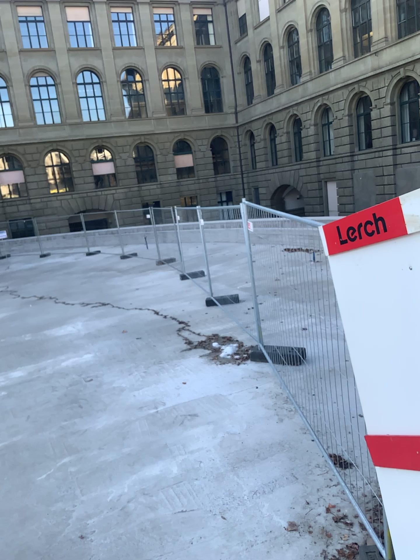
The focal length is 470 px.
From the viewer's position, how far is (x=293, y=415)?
14.6 ft

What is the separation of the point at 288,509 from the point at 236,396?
5.52ft

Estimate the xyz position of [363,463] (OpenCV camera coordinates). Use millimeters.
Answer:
(1204, 1483, 3654)

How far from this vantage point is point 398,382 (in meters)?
1.98

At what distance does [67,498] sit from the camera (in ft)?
11.9

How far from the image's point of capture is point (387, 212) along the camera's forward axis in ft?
6.13

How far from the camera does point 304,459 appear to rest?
3.79 meters

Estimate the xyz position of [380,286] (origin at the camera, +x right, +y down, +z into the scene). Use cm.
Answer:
(73, 5, 198)

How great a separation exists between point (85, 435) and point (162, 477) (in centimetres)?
111

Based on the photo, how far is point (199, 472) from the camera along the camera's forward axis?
375cm

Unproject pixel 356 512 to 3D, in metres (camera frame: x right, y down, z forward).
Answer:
(0.99, 1.60, 3.15)

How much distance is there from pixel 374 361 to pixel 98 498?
2.56 meters

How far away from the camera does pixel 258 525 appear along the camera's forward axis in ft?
10.4

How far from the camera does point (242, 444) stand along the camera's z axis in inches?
160

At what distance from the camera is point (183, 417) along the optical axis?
4.58m
